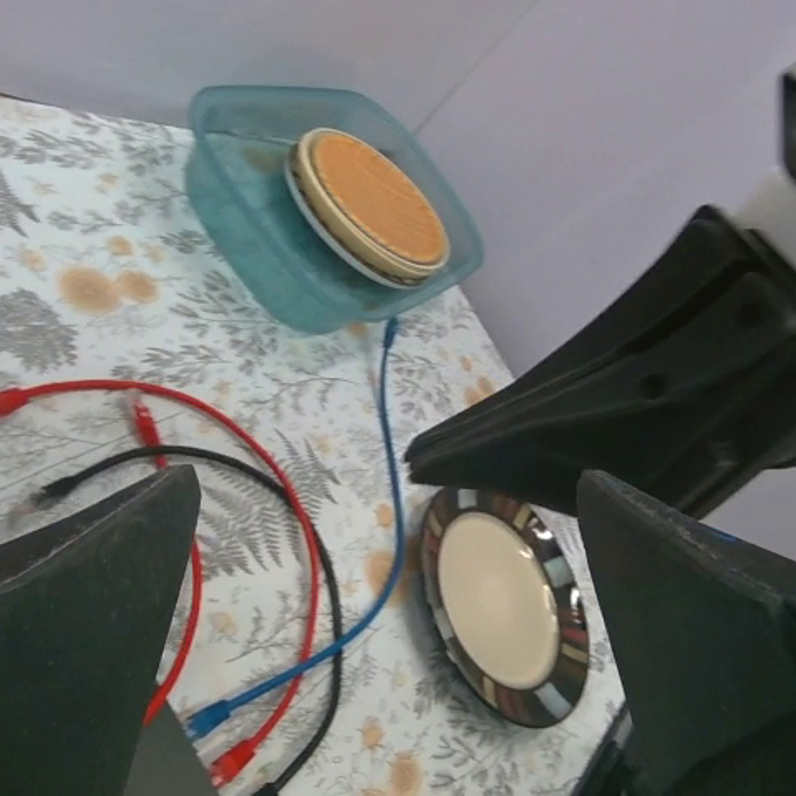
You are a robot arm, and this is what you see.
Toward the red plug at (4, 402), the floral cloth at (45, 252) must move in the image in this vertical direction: down.
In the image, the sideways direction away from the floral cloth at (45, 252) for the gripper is right.
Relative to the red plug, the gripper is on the right.
